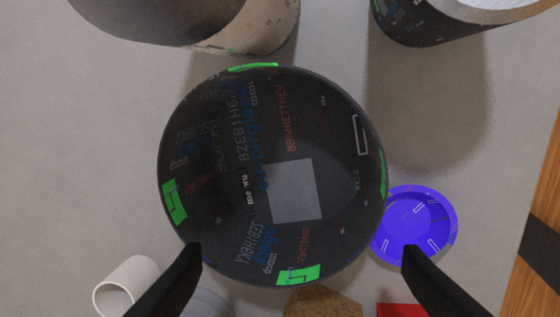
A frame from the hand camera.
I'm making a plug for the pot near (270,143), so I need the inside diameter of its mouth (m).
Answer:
About 0.12 m
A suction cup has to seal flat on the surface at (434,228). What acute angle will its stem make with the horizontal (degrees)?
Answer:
About 38°
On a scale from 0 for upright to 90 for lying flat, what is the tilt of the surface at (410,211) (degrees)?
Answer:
About 90°
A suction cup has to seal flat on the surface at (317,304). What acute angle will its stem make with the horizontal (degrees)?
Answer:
About 0°
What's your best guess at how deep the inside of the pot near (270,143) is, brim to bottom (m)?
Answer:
About 0.07 m
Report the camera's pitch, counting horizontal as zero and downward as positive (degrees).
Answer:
About 73°
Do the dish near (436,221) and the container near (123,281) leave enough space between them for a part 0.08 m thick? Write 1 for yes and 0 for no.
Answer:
1
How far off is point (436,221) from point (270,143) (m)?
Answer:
About 0.13 m
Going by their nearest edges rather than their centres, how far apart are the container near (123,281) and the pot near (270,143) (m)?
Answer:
About 0.09 m
